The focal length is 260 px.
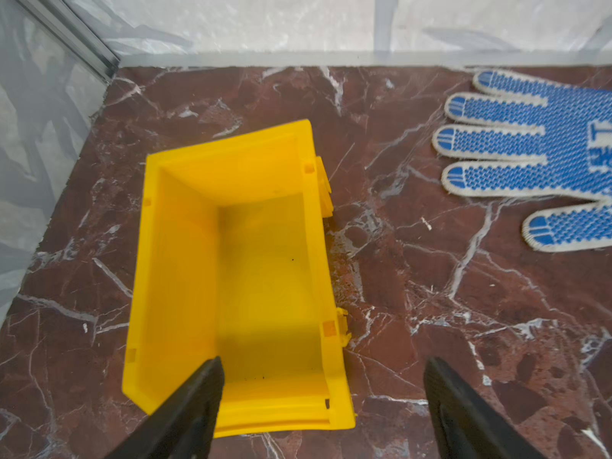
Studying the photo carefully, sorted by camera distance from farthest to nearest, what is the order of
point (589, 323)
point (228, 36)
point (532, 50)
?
point (228, 36), point (532, 50), point (589, 323)

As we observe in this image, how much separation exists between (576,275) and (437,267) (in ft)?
0.316

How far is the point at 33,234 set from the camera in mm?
356

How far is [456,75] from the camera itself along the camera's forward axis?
0.242m

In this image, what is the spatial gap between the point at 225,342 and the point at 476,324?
19.9cm

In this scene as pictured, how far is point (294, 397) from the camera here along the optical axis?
0.162 meters

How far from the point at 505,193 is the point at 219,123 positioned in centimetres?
28.6

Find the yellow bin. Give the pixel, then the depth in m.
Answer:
(179, 278), 0.195 m

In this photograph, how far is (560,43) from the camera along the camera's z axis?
0.240 m

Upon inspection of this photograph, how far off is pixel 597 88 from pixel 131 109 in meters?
0.486

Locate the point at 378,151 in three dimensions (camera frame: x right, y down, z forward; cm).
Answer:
(6.9, -6.9, 23.9)

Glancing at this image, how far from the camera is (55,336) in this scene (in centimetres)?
26.2

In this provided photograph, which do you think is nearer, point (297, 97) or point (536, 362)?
point (536, 362)

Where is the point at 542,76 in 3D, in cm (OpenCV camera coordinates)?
(22.2, -13.4, 22.4)

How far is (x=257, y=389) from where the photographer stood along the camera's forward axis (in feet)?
0.608

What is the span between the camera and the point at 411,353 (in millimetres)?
187

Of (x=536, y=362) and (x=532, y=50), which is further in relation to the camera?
(x=532, y=50)

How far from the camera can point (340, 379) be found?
134 millimetres
